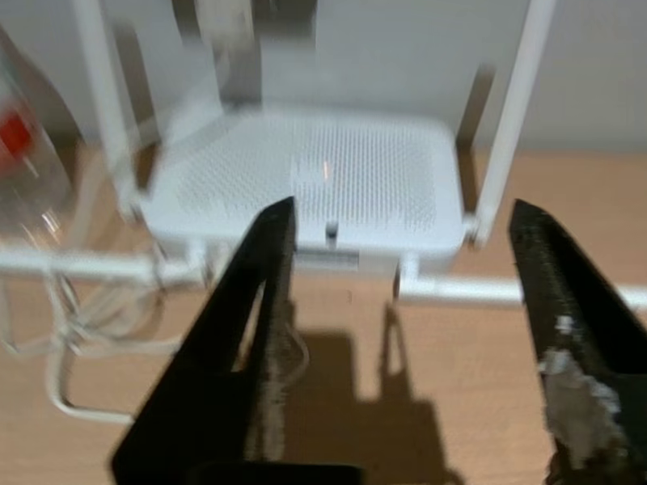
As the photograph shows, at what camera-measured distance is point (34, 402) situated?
27.8 cm

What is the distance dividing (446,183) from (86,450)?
0.786 ft

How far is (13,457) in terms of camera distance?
0.866ft

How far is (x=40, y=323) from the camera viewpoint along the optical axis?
301 mm

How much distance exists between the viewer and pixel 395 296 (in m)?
0.310

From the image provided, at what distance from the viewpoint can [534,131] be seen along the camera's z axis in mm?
430

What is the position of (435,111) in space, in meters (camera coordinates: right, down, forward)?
(0.089, -0.104, 0.408)

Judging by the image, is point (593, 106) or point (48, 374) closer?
point (48, 374)

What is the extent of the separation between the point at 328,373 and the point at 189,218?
114 mm

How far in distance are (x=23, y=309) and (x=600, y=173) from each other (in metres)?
0.393

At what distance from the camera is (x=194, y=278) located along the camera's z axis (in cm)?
30.5

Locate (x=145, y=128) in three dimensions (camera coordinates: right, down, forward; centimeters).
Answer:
(-12.4, -8.0, 37.7)

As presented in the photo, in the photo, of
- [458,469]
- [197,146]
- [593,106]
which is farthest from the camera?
[593,106]

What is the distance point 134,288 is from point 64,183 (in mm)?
94

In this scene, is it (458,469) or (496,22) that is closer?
(458,469)

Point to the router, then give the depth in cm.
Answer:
(319, 174), 31.4 cm

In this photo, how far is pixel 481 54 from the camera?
37.0 cm

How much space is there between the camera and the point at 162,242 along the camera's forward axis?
0.307 meters
